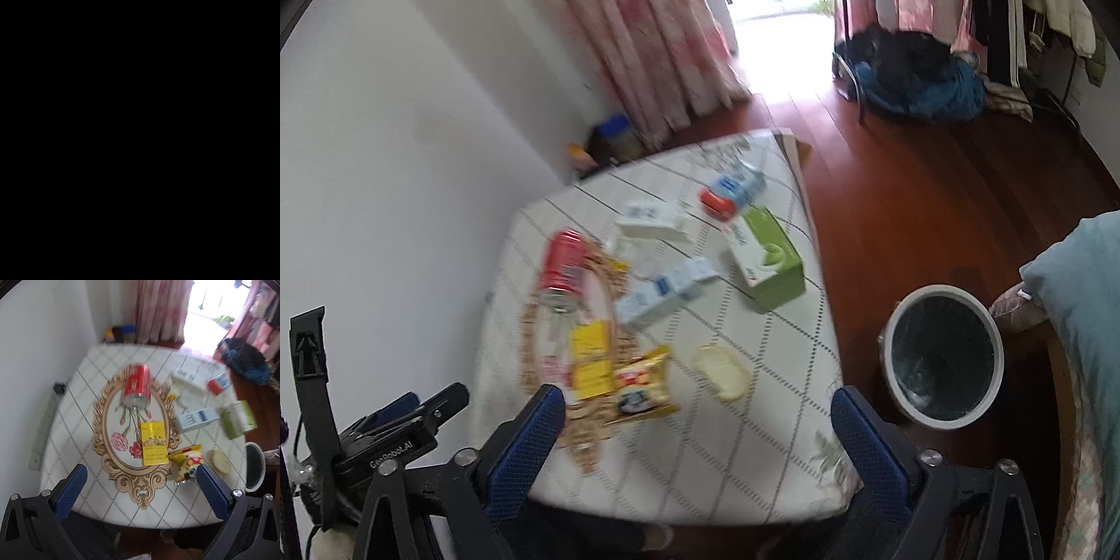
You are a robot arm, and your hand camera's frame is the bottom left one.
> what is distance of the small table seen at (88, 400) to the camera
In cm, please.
33.5 cm
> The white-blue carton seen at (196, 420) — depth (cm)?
28.7 cm
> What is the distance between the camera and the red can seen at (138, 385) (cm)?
28.3 cm
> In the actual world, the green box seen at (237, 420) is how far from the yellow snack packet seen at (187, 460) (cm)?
17.8 cm
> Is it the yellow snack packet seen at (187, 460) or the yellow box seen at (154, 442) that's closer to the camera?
The yellow snack packet
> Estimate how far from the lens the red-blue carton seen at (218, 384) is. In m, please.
0.341 m
